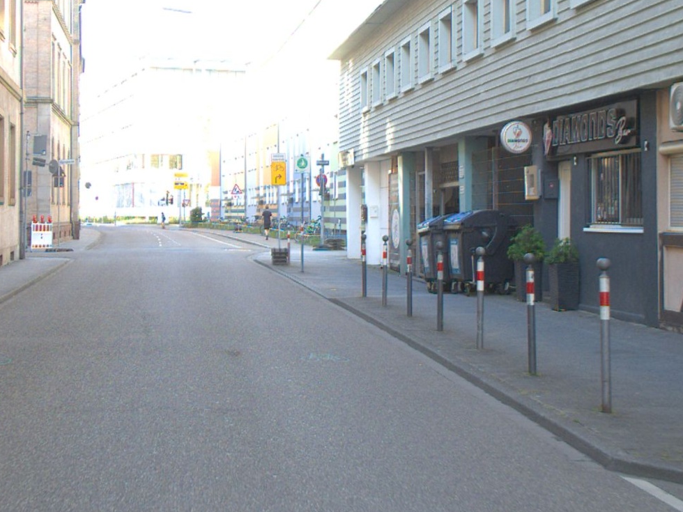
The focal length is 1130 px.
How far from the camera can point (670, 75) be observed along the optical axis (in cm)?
1347

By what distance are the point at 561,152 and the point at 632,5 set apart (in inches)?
168

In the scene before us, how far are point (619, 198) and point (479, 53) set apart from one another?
570 cm

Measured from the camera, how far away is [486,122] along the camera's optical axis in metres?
20.7

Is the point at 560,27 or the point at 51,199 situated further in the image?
the point at 51,199

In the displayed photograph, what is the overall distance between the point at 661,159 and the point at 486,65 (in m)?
6.84

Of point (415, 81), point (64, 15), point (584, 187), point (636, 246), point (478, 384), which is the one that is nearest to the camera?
point (478, 384)

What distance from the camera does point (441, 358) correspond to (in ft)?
40.4

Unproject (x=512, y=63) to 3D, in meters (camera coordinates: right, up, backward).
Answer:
(2.91, 3.13, -19.17)

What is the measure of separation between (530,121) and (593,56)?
3.40 m

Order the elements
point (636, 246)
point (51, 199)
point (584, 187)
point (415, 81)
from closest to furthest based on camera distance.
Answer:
point (636, 246) < point (584, 187) < point (415, 81) < point (51, 199)

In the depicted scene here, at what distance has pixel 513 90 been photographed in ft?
63.0

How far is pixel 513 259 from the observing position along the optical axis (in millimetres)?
18823

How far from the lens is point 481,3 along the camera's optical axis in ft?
67.7

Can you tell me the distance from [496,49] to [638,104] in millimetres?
5103

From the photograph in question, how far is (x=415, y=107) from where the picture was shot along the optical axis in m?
26.5

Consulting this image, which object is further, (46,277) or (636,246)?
(46,277)

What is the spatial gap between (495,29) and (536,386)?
11.0 meters

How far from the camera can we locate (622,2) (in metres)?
14.8

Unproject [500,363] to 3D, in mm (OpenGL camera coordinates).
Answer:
(1618, -1043, -11674)

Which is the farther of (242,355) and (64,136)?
(64,136)

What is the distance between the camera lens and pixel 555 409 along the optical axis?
9.00 metres

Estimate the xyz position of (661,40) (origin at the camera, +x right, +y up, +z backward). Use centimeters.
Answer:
(386, 249, -1369)
